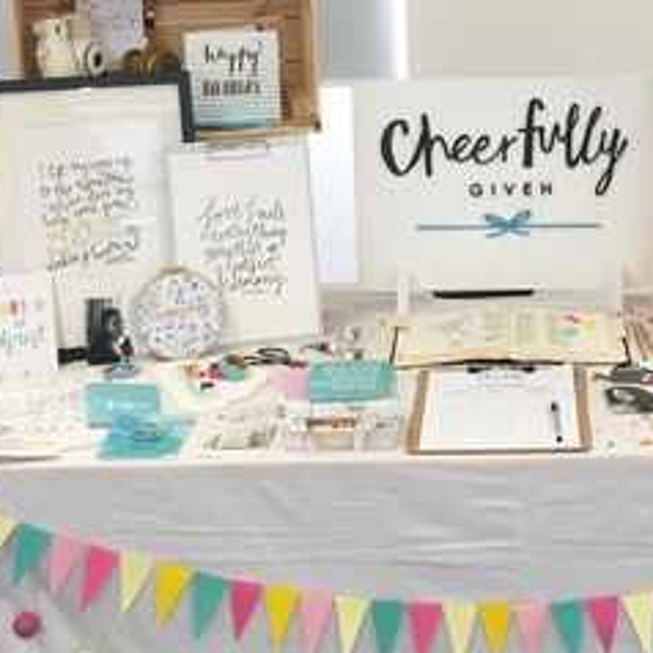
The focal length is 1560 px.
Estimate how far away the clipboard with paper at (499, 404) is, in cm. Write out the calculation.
Opposite edges: (412, 414), (589, 414)
Physical size ≈ 21.1 cm
Size in the image = 589 - 412 = 177 px
Distance from the camera = focal length * physical size / size in the image = 1560 * 21.1 / 177 = 186.0 cm
